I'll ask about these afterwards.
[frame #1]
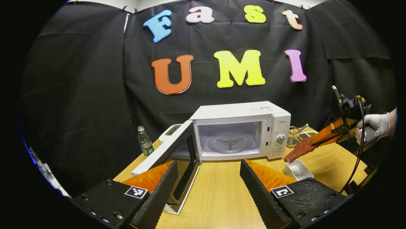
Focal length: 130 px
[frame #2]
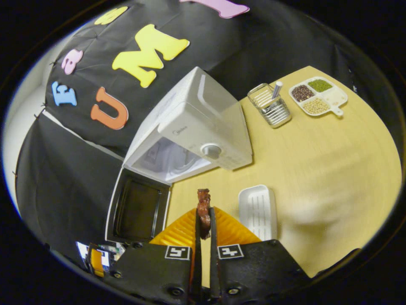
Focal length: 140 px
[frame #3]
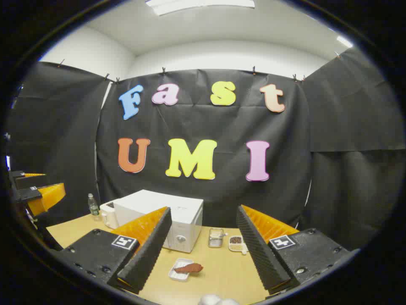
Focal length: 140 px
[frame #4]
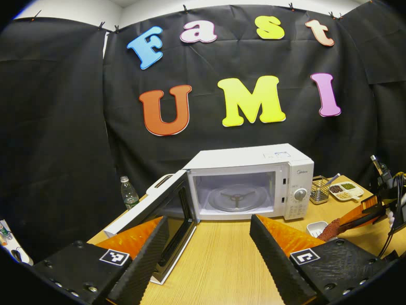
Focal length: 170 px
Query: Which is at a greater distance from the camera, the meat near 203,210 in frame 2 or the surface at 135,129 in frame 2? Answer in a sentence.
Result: Comparing the meat near 203,210 in frame 2 with the surface at 135,129 in frame 2, the object at greater depth is the surface at 135,129 in frame 2.
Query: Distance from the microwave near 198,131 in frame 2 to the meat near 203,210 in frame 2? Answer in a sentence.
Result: Between the meat near 203,210 in frame 2 and the microwave near 198,131 in frame 2, the distance is 15.7 centimetres.
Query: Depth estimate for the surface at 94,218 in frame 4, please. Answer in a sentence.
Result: The z-distance from the camera to the surface at 94,218 in frame 4 is 74.5 centimetres.
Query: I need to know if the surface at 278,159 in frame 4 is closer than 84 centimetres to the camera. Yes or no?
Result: Yes.
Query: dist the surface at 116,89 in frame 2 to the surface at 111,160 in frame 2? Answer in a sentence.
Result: The distance separating the surface at 116,89 in frame 2 and the surface at 111,160 in frame 2 is roughly 70.9 centimetres.
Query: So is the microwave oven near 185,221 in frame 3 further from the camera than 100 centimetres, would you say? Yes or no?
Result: No.
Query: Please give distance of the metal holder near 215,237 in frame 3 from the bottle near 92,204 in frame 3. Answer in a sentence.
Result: The Euclidean distance from the metal holder near 215,237 in frame 3 to the bottle near 92,204 in frame 3 measures 82.4 centimetres.
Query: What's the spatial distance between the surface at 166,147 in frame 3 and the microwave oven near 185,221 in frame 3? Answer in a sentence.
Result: The distance of the surface at 166,147 in frame 3 from the microwave oven near 185,221 in frame 3 is about 65.6 centimetres.
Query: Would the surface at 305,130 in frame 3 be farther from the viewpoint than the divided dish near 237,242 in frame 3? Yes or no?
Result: Yes.
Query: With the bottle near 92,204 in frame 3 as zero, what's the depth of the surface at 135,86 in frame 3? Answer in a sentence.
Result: Along the optical axis, the surface at 135,86 in frame 3 lies beyond the bottle near 92,204 in frame 3 by 42.3 centimetres.
